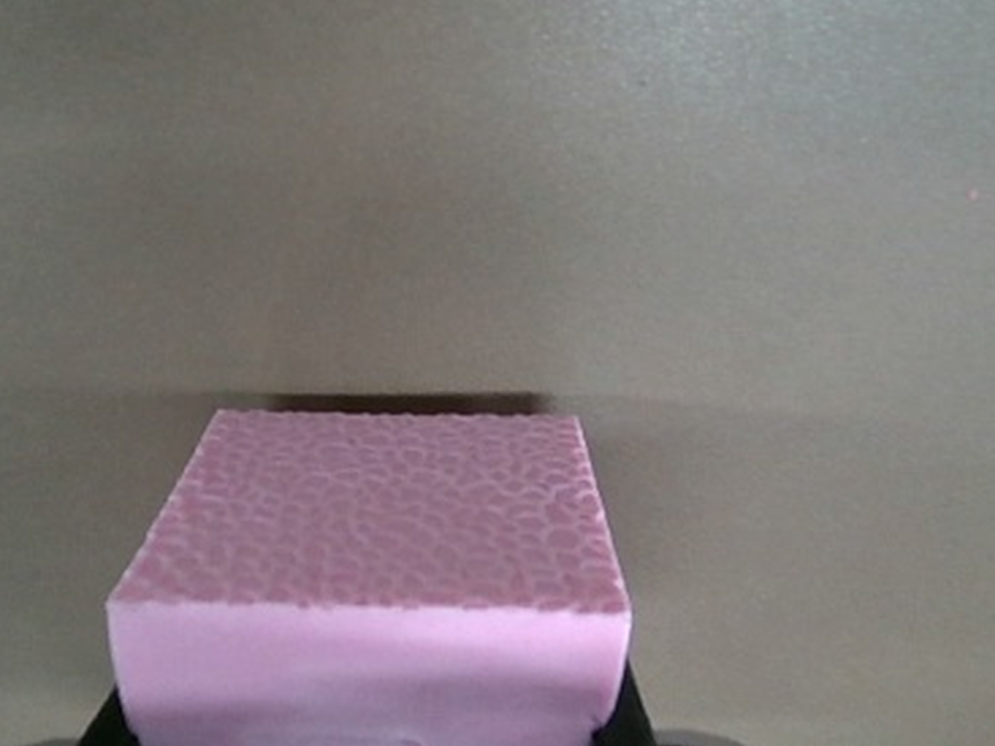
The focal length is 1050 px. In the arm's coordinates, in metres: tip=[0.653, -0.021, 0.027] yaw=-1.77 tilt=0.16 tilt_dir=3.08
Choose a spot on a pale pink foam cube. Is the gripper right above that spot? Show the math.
Pale pink foam cube: pixel (370, 614)
Spot straight below the gripper: (382, 673)
Offset right in the picture ≈ 0.001 m
Offset up in the picture ≈ 0.036 m
Picture right, in the arm's axes = (cos(yaw), sin(yaw)) = (cos(-1.77), sin(-1.77)) = (-0.198, -0.980)
Picture up, in the arm's axes = (-sin(yaw), cos(yaw)) = (0.980, -0.198)
Move = offset right × picture right + offset up × picture up = 0.001 × (-0.198, -0.980) + 0.036 × (0.980, -0.198) = (0.035, -0.008) m
Goal = tip + move = (0.653, -0.021) + (0.035, -0.008) = (0.688, -0.029) m
Distance to move = √(0.035² + (-0.008)²) = 0.036 m
Lined up (within 0.02 m)? 0.036 ≥ 0.02, so no
